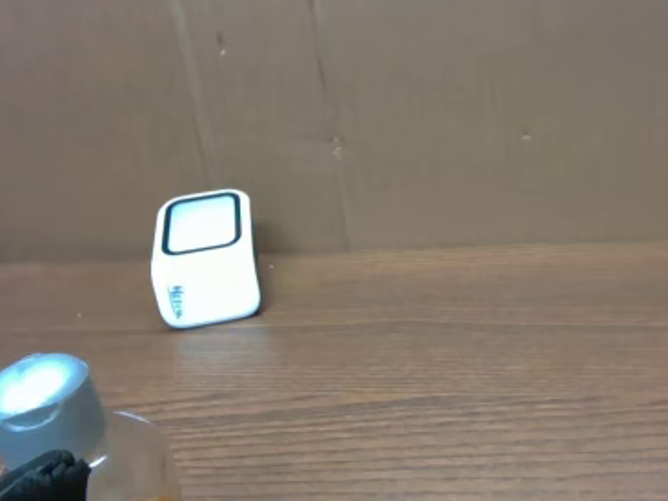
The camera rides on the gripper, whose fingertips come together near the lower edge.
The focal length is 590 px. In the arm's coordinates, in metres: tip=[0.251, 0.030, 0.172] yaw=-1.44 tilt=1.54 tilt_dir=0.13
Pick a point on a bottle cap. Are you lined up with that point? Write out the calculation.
Bottle cap: at (37, 403)
Where the gripper would land if lowered vertically: below the picture
Error right in the picture ≈ -0.115 m
Error up in the picture ≈ 0.074 m
Picture right, in the arm's axes = (cos(yaw), sin(yaw)) = (cos(-1.44), sin(-1.44)) = (0.130, -0.991)
Picture up, in the arm's axes = (-sin(yaw), cos(yaw)) = (0.991, 0.130)
Move = error right × picture right + error up × picture up = -0.115 × (0.130, -0.991) + 0.074 × (0.991, 0.130) = (0.058, 0.124) m
Goal = tip + move = (0.251, 0.030) + (0.058, 0.124) = (0.309, 0.154) m
Distance to move = √(0.058² + 0.124²) = 0.137 m
Lined up (within 0.02 m)? 0.137 ≥ 0.02, so no
